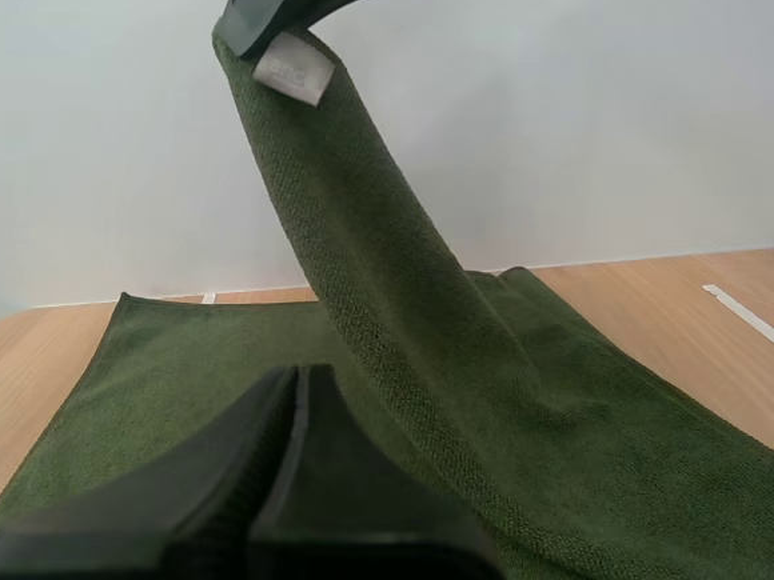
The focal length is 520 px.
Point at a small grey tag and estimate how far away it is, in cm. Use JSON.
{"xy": [291, 67], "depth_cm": 22.9}
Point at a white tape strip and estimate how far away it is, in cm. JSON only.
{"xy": [725, 299], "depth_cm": 42.1}
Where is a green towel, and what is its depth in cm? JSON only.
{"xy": [597, 474], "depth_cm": 28.0}
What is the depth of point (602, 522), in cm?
25.5
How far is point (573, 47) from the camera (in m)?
0.411
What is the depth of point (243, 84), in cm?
23.4
